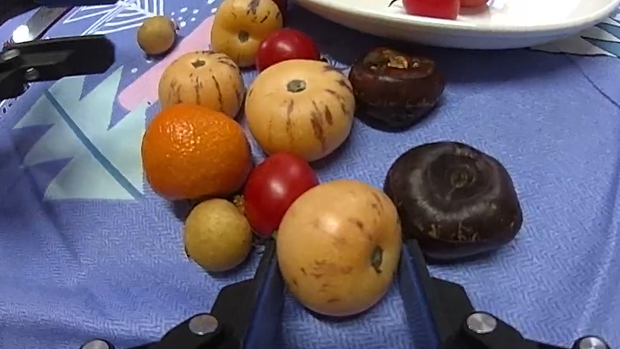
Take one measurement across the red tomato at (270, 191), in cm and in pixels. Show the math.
Real size ≈ 2.9 cm
Edges: (247, 219), (300, 159)
Apparent size = sqrt((300 - 247)^2 + (219 - 159)^2) = 80 px
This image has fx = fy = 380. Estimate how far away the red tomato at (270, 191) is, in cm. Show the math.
Depth = focal length * real size / apparent size = 380 * 2.9 / 80 = 13.8 cm
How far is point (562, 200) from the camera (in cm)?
13.4
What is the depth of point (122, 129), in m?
0.188
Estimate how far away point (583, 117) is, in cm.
15.4
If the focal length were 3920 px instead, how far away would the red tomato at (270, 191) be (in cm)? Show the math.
Depth = focal length * real size / apparent size = 3920 * 2.9 / 80 = 142.1 cm
